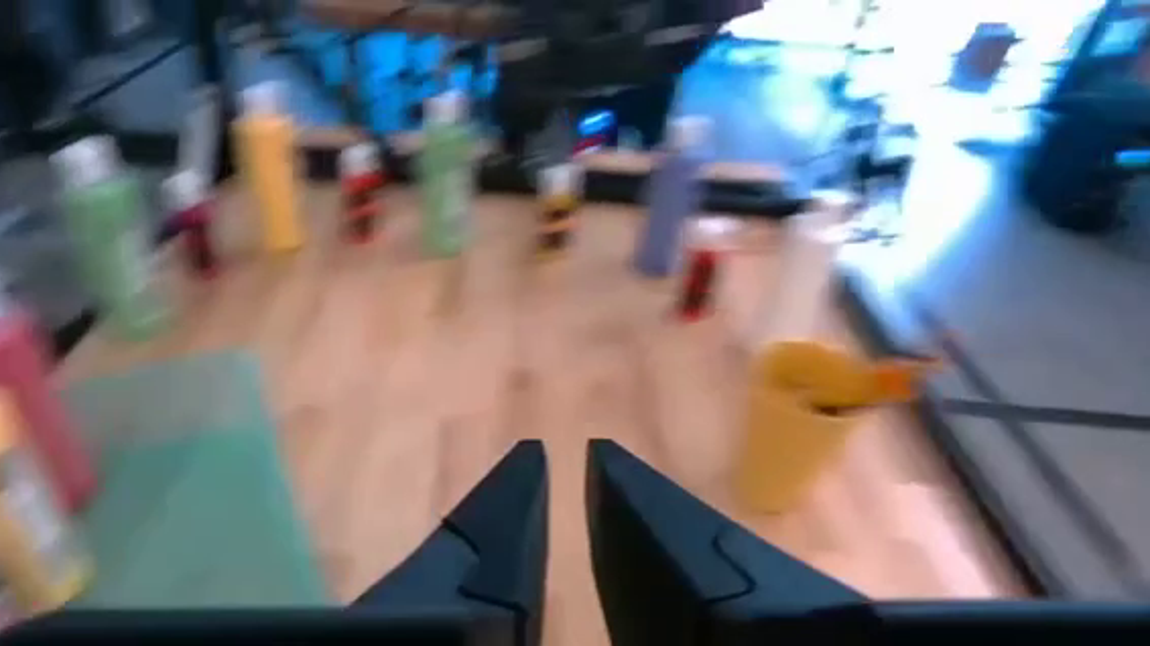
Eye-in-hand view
Where is the small purple bottle at column 675, row 179 relative to the yellow bottle at column 265, row 124 in the image, left or right?
1: left
2: right
2
Is the width of the yellow bottle at column 265, row 124 greater than 2 centimeters?
1: Yes
2: No
1
